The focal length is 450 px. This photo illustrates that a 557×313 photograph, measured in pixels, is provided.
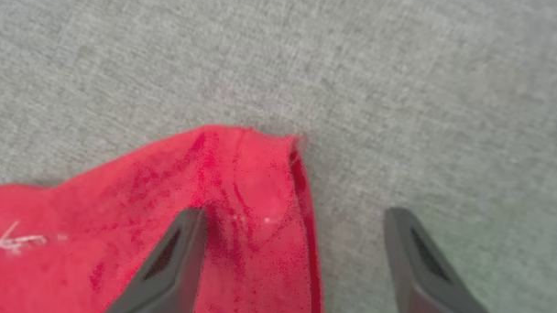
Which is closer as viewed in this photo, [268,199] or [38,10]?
[268,199]

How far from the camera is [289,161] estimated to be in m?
0.107

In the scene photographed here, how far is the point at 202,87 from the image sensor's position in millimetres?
119

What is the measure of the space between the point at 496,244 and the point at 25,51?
13.5 cm

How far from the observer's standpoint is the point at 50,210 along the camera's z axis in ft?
0.386

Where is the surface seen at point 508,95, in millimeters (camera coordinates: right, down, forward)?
(55, -15, 107)

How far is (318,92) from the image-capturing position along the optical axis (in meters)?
0.114

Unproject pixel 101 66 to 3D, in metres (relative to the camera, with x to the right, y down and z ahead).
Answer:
(-0.048, -0.024, 0.125)

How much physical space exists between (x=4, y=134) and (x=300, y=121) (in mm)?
84

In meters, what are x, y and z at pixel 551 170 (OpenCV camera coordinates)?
(0.064, 0.003, 0.103)

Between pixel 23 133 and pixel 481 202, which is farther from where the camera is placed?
pixel 23 133

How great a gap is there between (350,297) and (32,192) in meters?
0.088

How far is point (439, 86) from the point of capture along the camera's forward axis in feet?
0.360

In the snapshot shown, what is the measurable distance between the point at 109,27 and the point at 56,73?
0.064 ft

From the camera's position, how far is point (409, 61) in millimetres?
112

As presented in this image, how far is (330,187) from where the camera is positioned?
11.0 cm

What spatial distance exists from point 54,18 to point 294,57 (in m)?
0.069

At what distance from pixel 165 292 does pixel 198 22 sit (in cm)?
7.4

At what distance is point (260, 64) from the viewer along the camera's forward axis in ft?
0.385

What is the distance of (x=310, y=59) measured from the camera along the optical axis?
11.6 centimetres
